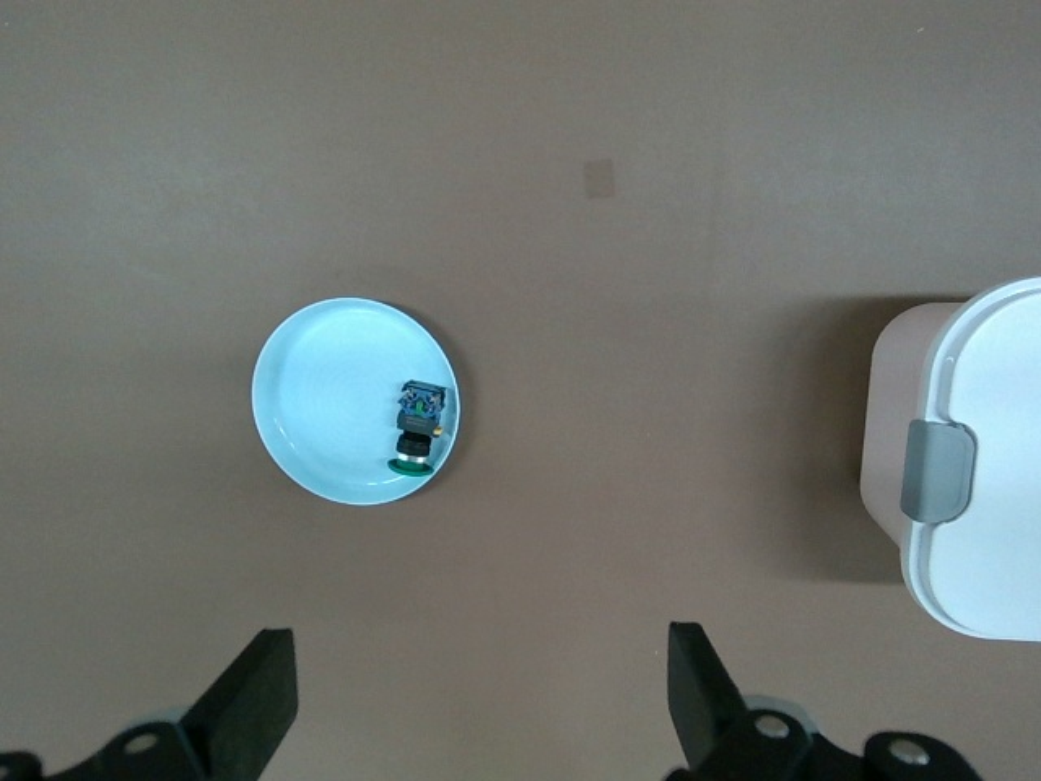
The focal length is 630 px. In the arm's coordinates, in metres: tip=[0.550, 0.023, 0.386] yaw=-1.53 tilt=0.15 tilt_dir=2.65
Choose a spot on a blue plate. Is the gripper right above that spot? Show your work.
Blue plate: pixel (334, 366)
Where the gripper would land: (548, 371)
Gap right in the picture ~ -0.190 m
Gap up in the picture ~ 0.006 m
Picture right, in the arm's axes = (cos(yaw), sin(yaw)) = (cos(-1.53), sin(-1.53)) = (0.041, -0.999)
Picture up, in the arm's axes = (-sin(yaw), cos(yaw)) = (0.999, 0.041)
Move = gap right * picture right + gap up * picture up = -0.190 * (0.041, -0.999) + 0.006 * (0.999, 0.041) = (-0.002, 0.190) m
Goal = tip + move = (0.550, 0.023) + (-0.002, 0.190) = (0.548, 0.213) m
Distance to move = sqrt((-0.002)**2 + 0.190**2) = 0.190 m
Lined up (within 0.02 m)? 0.190 >= 0.02, so no
